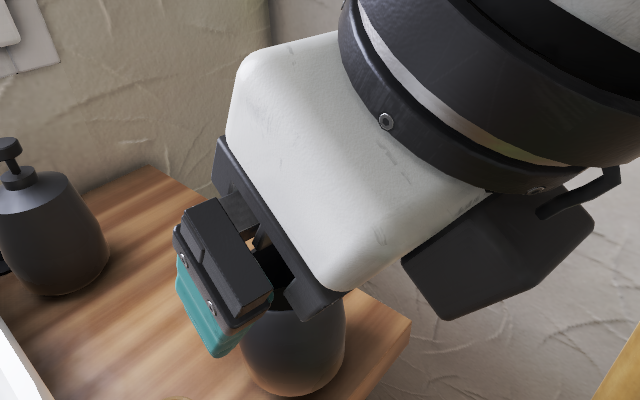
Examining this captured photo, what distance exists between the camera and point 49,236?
0.39 metres

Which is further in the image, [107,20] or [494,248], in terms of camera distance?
[107,20]

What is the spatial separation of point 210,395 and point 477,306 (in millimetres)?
306

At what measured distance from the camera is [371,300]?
0.42 metres

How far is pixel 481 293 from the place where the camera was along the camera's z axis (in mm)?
97

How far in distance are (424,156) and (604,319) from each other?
65.1cm

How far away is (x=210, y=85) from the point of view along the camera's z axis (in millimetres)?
686

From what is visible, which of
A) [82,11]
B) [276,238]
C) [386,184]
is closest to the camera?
[386,184]

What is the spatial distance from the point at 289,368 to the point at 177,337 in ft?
0.46

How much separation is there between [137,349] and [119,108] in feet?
1.16

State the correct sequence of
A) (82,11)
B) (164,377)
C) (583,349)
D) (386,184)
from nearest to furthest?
(386,184), (164,377), (82,11), (583,349)

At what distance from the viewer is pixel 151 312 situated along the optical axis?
1.359 ft

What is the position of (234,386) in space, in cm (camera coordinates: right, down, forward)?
(-7.2, 15.6, 34.9)

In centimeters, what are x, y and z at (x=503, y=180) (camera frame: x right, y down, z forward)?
(3.3, -0.4, 7.6)

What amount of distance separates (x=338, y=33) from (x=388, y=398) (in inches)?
45.80

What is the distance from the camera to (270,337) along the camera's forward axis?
0.946ft

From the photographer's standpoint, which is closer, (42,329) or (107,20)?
(42,329)

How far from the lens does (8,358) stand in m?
0.23

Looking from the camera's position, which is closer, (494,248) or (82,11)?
(494,248)

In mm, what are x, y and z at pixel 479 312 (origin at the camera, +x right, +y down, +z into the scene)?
(280, 197, 729)

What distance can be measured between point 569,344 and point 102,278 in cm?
66.0

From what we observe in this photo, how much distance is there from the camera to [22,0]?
17.93 inches

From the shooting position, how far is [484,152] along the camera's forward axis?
7.2 cm
